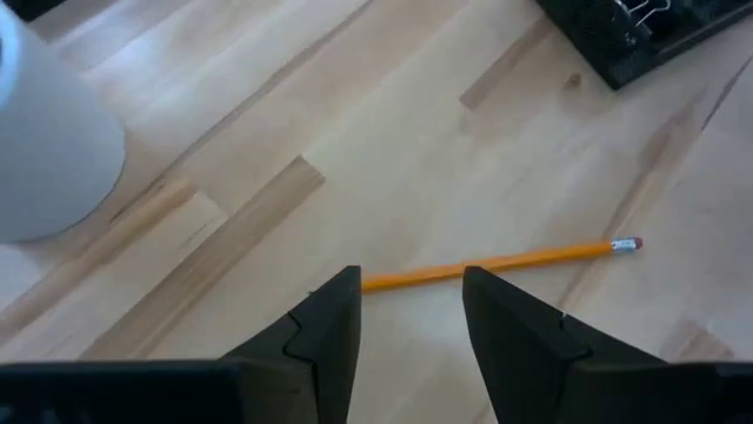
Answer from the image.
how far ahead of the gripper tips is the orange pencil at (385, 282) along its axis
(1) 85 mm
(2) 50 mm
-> (1)
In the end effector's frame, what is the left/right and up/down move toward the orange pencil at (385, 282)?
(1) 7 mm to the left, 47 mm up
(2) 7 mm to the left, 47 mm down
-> (2)
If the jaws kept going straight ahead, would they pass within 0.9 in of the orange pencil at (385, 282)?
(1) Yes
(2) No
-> (2)
